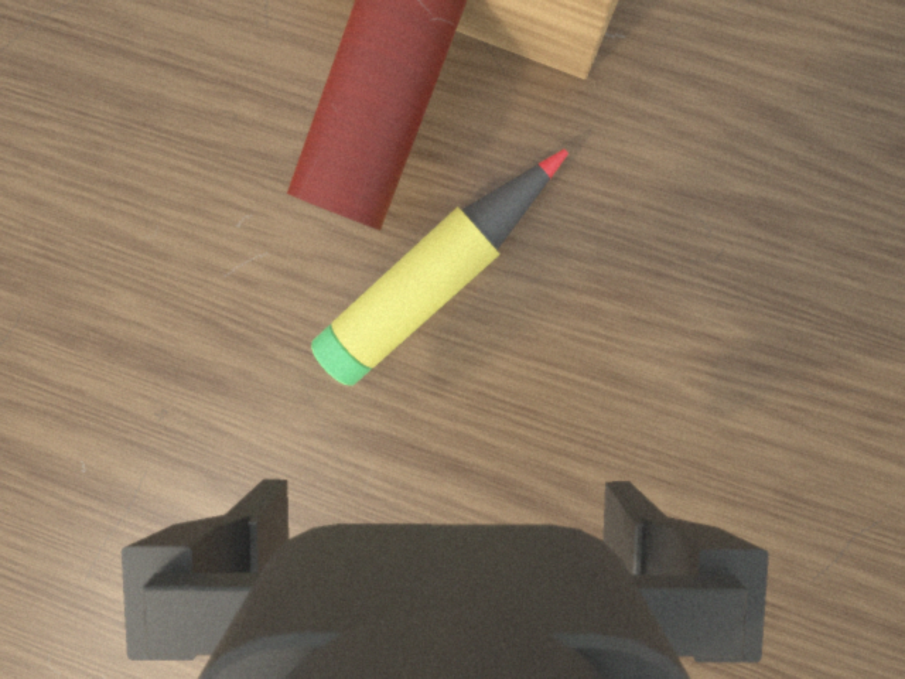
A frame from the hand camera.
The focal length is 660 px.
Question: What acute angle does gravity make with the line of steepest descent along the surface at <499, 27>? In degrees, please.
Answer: 0 degrees

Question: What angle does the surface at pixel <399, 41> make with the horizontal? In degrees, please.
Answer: 19 degrees

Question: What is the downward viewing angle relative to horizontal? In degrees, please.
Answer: 82 degrees

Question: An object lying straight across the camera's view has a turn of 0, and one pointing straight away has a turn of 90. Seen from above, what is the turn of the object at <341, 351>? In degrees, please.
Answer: 42 degrees

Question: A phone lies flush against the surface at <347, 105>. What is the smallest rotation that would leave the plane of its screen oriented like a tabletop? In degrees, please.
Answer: 10 degrees

